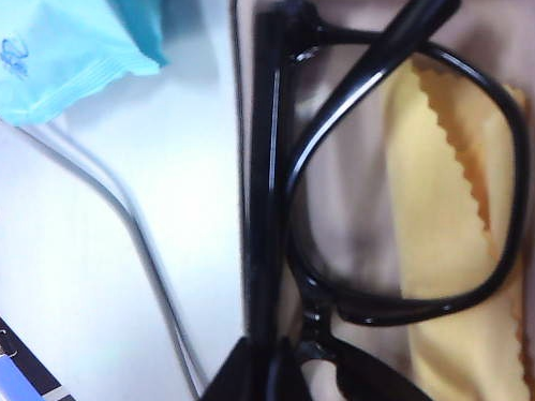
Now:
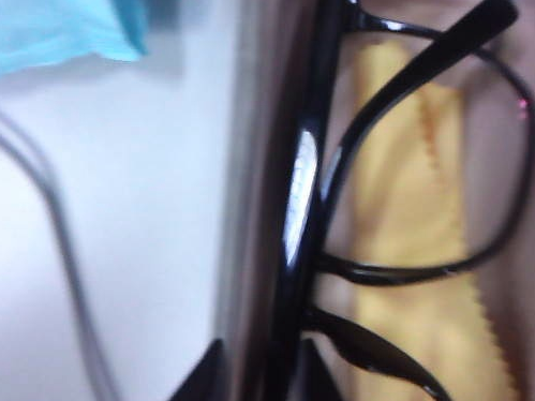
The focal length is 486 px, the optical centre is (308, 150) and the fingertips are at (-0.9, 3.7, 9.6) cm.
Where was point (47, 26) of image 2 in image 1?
[77, 54]
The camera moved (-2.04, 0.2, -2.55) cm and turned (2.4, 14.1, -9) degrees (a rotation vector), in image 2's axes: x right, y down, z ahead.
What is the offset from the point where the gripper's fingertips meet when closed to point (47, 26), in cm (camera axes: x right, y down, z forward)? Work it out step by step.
Same point in image 1: (77, 54)
Lens distortion: small
Without the rotation = (77, 54) rotated by (-2.4, -14.1, 9) degrees = (-68, 11)
Disparity in x = -68 - 47 = -115 px
Pixels from centre = -68 - 308 = -376 px
Depth = (focal length * move right - pixels from centre * move ahead) / disparity = (486 * (-2.04) - (-376) * (-2.55)) / (-115) = (-991.44 - 958.8) / (-115) = -1950.24 / (-115) = 17.0 cm
Right of the camera = (x - centre x) * depth / focal length = (47 - 308) * 17.0 / 486 = -9.1 cm
Down from the camera = (y - centre y) * depth / focal length = (26 - 150) * 17.0 / 486 = -4.3 cm
From the fingertips = (right, down, depth) - fingertips = (-9.1, -4.3, 17.0) - (-0.9, 3.7, 9.6) = (-8.2, -8.0, 7.4) cm
Between the fingers? no
